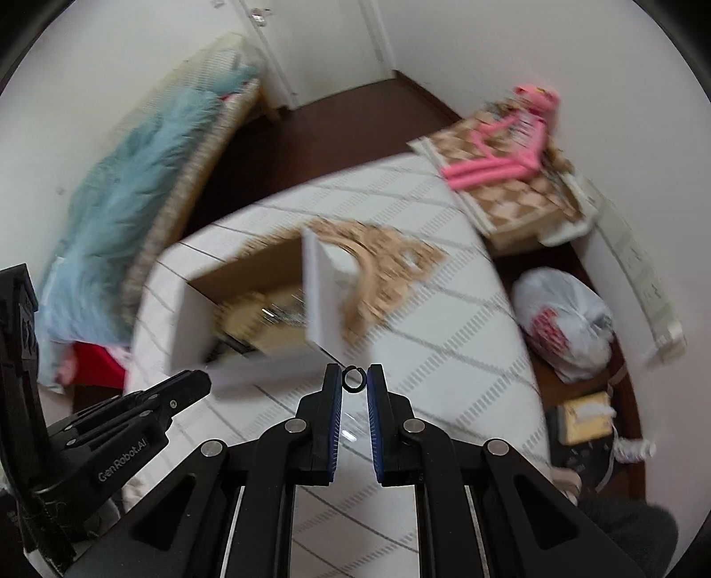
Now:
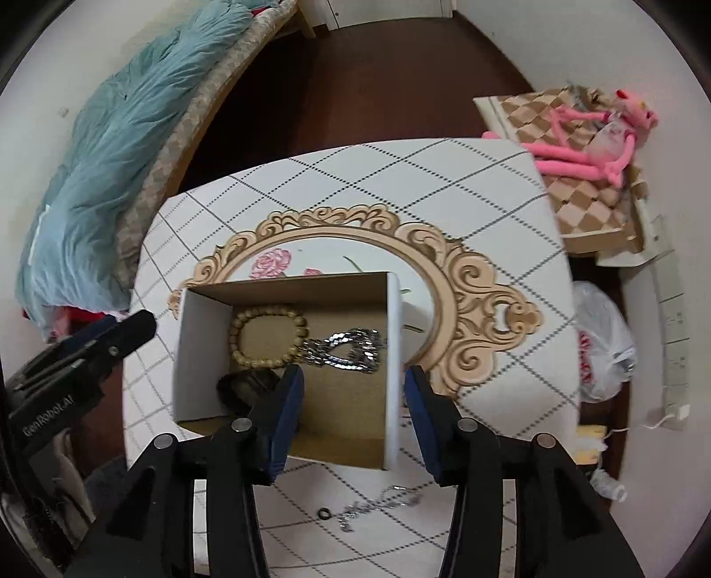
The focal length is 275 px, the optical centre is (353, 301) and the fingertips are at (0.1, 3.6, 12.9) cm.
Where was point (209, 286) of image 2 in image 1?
[196, 279]
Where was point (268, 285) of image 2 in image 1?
[234, 268]
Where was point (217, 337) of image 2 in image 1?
[202, 323]
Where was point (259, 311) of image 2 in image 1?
[234, 299]
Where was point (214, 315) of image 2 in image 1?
[200, 305]
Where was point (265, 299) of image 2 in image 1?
[236, 287]
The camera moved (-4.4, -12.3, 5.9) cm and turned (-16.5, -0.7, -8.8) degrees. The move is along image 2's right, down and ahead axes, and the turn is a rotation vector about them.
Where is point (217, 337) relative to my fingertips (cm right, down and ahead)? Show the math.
Same point in image 1: (202, 323)
Lens distortion: large, but it mostly cancels out here
Without the rotation = (202, 323) rotated by (16.5, 0.7, 8.8) degrees = (206, 219)
Disparity in y = 219 - 337 = -118 px
Pixels from centre = 219 - 301 = -82 px
Depth = (focal length * move down - pixels from centre * move ahead) / disparity = (275 * (-12.3) - (-82) * 5.9) / (-118) = (-3382.5 - (-483.8)) / (-118) = -2898.7 / (-118) = 24.6 cm
Right of the camera ~ -13.4 cm
Down from the camera ~ 3.5 cm
From the fingertips = (right, down, depth) - fingertips = (-13.4, 3.5, 24.6) - (0.1, 3.6, 12.9) = (-13.5, -0.1, 11.7) cm
Would closing now pinch that exact spot? no
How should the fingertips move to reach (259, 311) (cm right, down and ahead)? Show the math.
Same point in image 1: (234, 299)
Lens distortion: small
Without the rotation = (234, 299) rotated by (16.5, 0.7, 8.8) degrees = (240, 199)
Disparity in y = 199 - 311 = -112 px
Pixels from centre = 199 - 301 = -102 px
Depth = (focal length * move down - pixels from centre * move ahead) / disparity = (275 * (-12.3) - (-102) * 5.9) / (-112) = (-3382.5 - (-601.8)) / (-112) = -2780.7 / (-112) = 24.8 cm
Right of the camera ~ -8.8 cm
Down from the camera ~ 0.9 cm
From the fingertips = (right, down, depth) - fingertips = (-8.8, 0.9, 24.8) - (0.1, 3.6, 12.9) = (-8.9, -2.7, 11.9) cm
Would closing now pinch that exact spot? no
